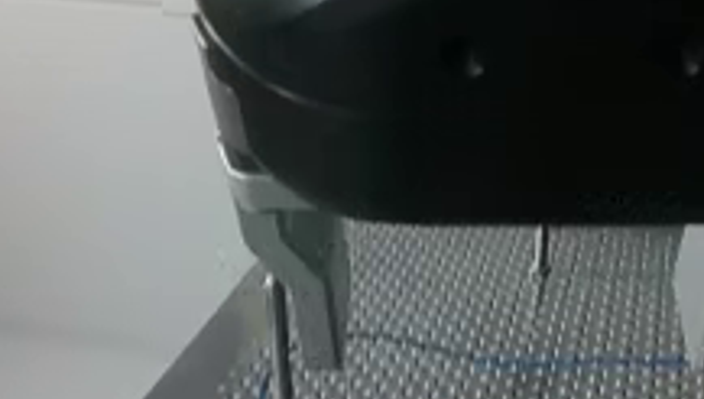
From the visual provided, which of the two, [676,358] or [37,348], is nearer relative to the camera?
[676,358]

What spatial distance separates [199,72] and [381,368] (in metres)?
0.950

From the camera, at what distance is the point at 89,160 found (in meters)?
1.749

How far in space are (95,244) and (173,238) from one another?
159 millimetres

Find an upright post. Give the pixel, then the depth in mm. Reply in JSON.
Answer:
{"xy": [283, 387], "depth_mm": 601}

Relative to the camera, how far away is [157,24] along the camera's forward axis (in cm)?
158.7

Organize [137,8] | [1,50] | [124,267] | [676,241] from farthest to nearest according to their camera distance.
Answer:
[124,267] > [1,50] > [137,8] > [676,241]

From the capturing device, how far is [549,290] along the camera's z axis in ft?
2.762

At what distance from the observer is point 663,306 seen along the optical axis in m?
0.815

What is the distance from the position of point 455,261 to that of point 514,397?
207mm

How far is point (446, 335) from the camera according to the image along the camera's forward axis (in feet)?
2.572

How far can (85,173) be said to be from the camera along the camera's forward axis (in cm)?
176.6

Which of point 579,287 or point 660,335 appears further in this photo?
point 579,287

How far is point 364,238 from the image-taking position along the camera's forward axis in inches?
36.80

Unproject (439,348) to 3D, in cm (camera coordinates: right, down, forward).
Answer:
(6.9, 11.7, 76.8)

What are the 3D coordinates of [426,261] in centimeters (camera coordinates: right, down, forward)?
(6.8, 5.6, 89.4)

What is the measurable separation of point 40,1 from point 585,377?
1205mm

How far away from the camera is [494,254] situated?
0.904 m
